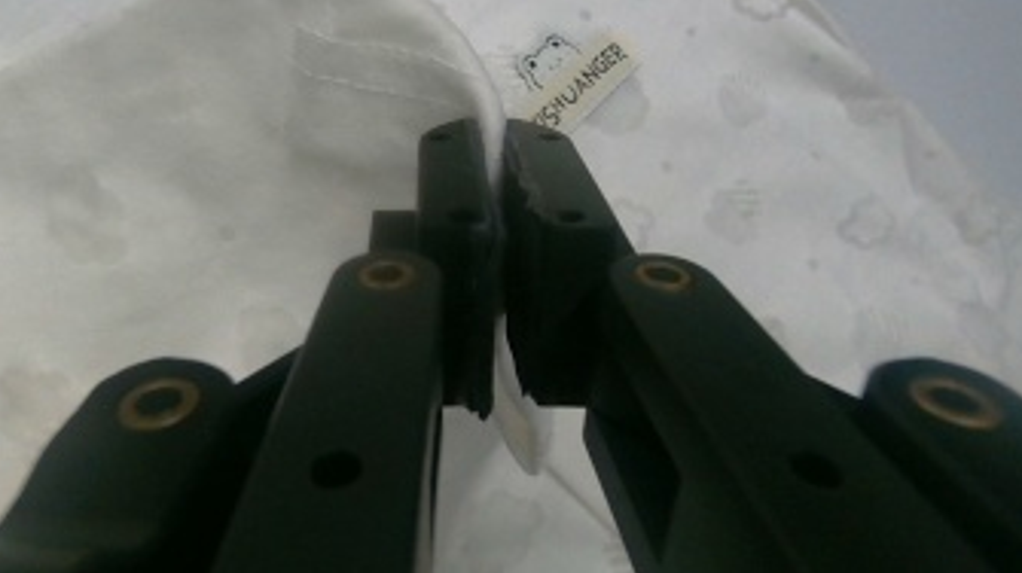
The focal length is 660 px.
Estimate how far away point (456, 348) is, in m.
0.09
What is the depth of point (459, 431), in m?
0.13
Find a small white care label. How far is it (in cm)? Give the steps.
Position in the image: (568, 74)
Opposite edges: (541, 50), (595, 104)
Apparent span = sqrt((595 - 541)^2 + (104 - 50)^2) = 76 px
Physical span ≈ 1.9 cm
Depth = focal length * physical span / apparent span = 660 * 1.9 / 76 = 16.5 cm
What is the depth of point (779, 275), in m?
0.16
